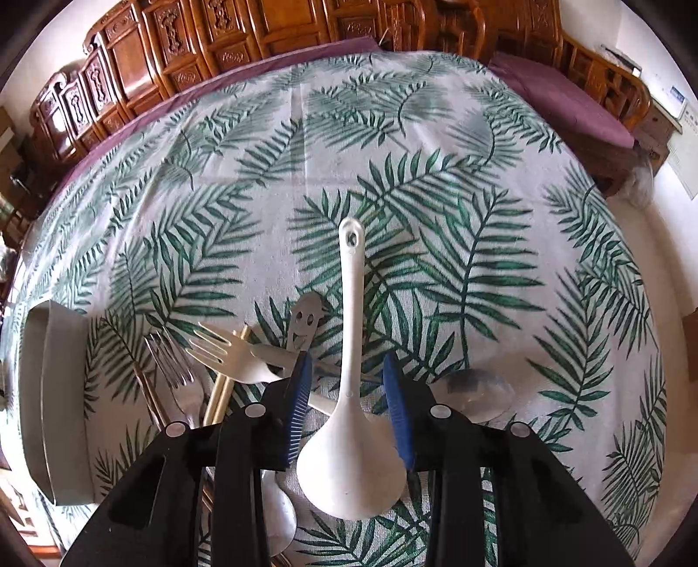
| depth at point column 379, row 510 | 9.7 cm |
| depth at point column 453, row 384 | 12.5 cm |
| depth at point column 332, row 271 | 16.5 cm |
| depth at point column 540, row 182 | 17.7 cm |
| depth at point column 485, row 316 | 14.2 cm |
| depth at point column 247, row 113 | 26.8 cm |
